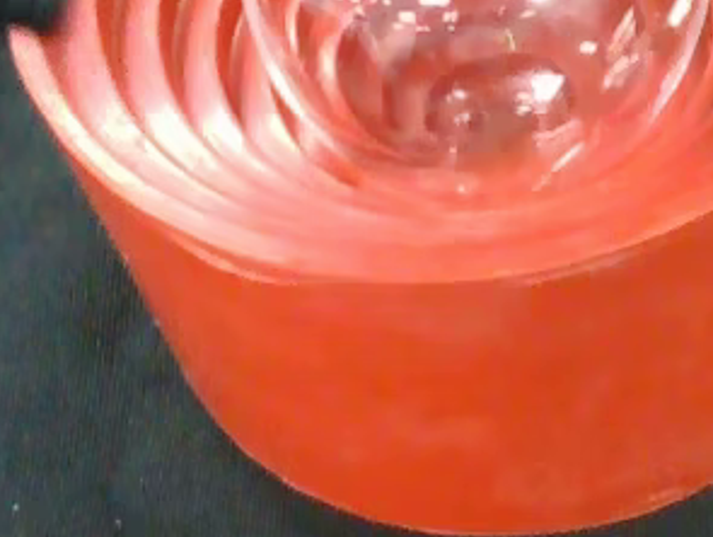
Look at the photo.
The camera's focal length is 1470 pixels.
How much distance separates the camera from the surface at (163, 301)? A rough figure will do.
Answer: 15 cm.
Find the distance between the surface at (373, 465) and the camera. A rough figure will do.
Answer: 15 cm.
At what distance from the camera does the surface at (516, 494) appear? A rough figure will do.
Answer: 15 cm.
distance camera the surface at (194, 274)
A rough figure will do.
Answer: 14 cm.
How far into the scene is the surface at (293, 8), counting from the camera? A rough figure will do.
Answer: 16 cm.
Camera-to-surface at (605, 523) range? A rough figure will do.
Answer: 16 cm.
what is distance of the surface at (673, 141) to the camera
A rough figure will do.
Answer: 15 cm.
Measure the surface at (373, 465) to the surface at (163, 301), straight line. A rough figure will do.
Answer: 3 cm.
